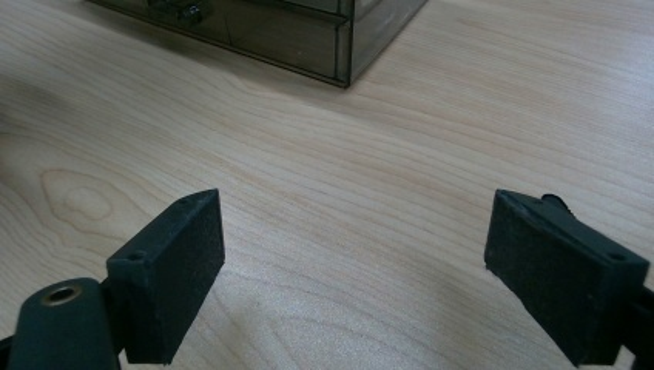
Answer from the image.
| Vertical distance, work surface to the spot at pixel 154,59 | 0.0 cm |
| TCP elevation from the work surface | 1.9 cm |
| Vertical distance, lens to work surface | 11.2 cm |
